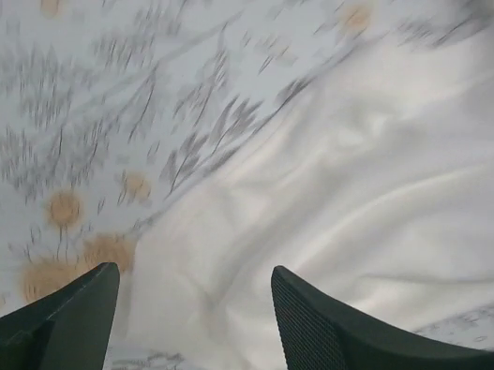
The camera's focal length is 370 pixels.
**The floral cloth near [62, 119]: how far in front of the fingers, along the direction the hand points? No need to be exact. Answer in a sentence.**
Looking down the gripper's axis, the fingertips are behind the floral cloth near [62, 119] by 9 cm.

**How big is the sideways gap from the hand to the floral cloth near [62, 119], and which way? No need to be exact. Answer in a sentence.**
Centering the tool tip on the floral cloth near [62, 119] calls for a sideways translation of 7 cm to the left.

